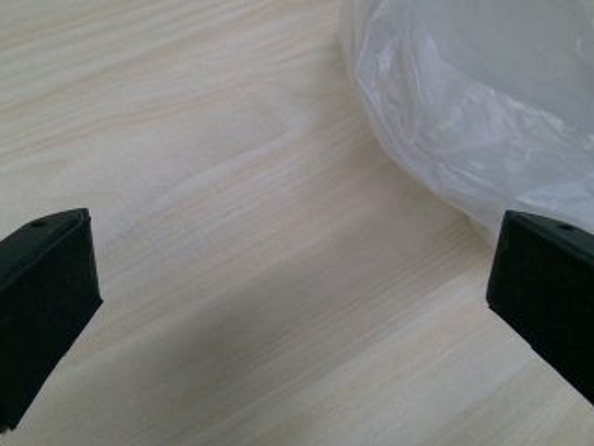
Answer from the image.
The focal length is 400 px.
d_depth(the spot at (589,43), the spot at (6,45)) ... 4.9 cm
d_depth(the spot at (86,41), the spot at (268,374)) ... 2.3 cm
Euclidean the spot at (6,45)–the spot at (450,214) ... 19.5 cm
